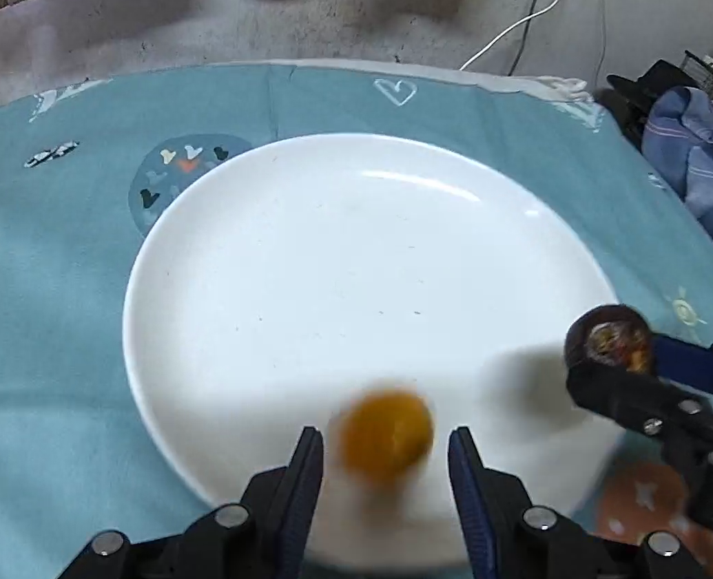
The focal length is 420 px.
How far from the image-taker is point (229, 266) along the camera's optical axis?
22.2 cm

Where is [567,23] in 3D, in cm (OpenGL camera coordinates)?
(51.7, 70.1, -82.8)

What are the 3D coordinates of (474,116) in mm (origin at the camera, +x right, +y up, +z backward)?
(111, 170, -376)

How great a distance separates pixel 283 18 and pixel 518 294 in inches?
31.97

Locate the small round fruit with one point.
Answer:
[384,440]

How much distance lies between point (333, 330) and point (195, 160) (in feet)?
0.52

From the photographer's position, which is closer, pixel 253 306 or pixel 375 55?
pixel 253 306

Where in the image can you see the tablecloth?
(5,334)

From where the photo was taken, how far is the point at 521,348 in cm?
21.7

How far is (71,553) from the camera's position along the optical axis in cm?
12.3

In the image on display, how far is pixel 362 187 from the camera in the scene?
27.2 centimetres

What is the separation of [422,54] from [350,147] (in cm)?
78.7

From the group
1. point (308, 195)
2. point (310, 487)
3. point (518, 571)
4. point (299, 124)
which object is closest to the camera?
point (518, 571)

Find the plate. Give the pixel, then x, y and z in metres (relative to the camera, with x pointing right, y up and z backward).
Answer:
(260,279), at (-0.051, 0.006, -0.222)

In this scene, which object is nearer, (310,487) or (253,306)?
(310,487)

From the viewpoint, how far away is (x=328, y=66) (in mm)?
408

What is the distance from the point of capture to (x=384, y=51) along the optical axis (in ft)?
2.84

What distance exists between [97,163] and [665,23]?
1.40 metres

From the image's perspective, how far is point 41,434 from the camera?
0.494 feet

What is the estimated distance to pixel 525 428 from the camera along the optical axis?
0.19 m
